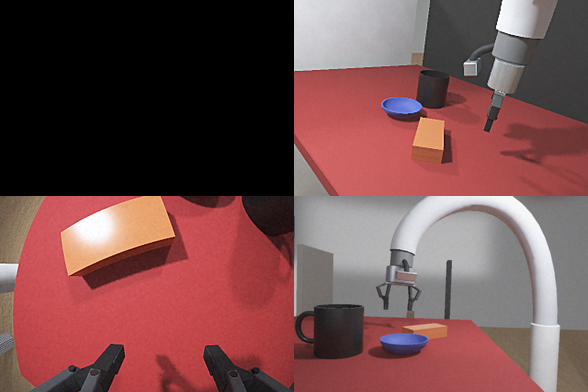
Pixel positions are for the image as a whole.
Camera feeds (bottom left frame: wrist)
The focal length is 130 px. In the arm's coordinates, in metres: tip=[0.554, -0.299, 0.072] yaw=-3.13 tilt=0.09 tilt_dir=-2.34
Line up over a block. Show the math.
Block: at (117, 234)
Spot straight below the gripper: (160, 326)
Offset right in the picture: about -0.041 m
Offset up in the picture: about 0.093 m
Picture right, in the arm's axes = (cos(yaw), sin(yaw)) = (cos(-3.13), sin(-3.13)) = (-1.000, -0.012)
Picture up, in the arm's axes = (-sin(yaw), cos(yaw)) = (0.012, -1.000)
Move = offset right * picture right + offset up * picture up = -0.041 * (-1.000, -0.012) + 0.093 * (0.012, -1.000) = (0.042, -0.093) m
Goal = tip + move = (0.554, -0.299) + (0.042, -0.093) = (0.596, -0.392) m
Length of the move = sqrt(0.042^2 + (-0.093)^2) = 0.102 m
Lined up before moving (within 0.02 m)? 0.102 >= 0.02, so no
